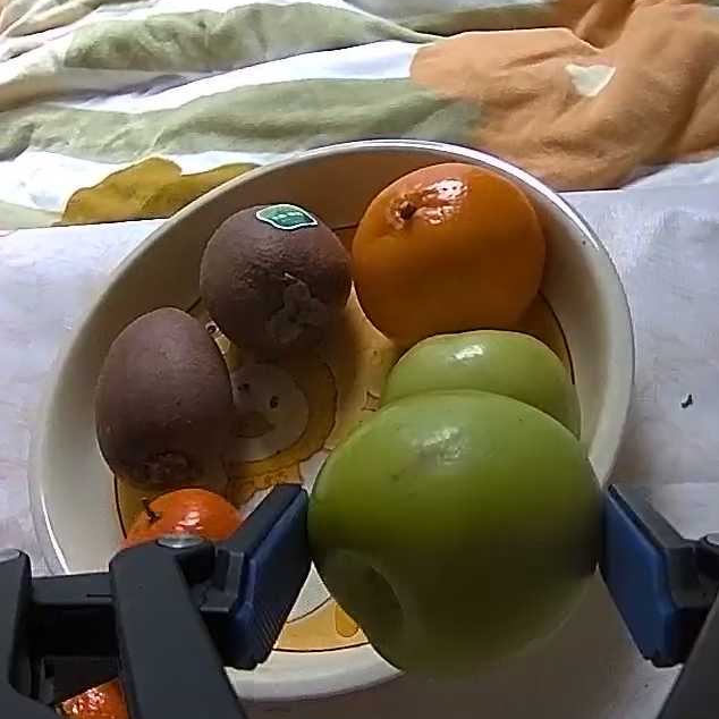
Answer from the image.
Suppose the lens is sharp at the distance of the green apple at pixel (457, 513). Is the mandarin at pixel (450, 252) blurry from being in front of the focus or behind the focus? Behind the focus
Reading the picture downward from its upper edge, which comes last, the green apple at pixel (457, 513) or the mandarin at pixel (450, 252)? The green apple
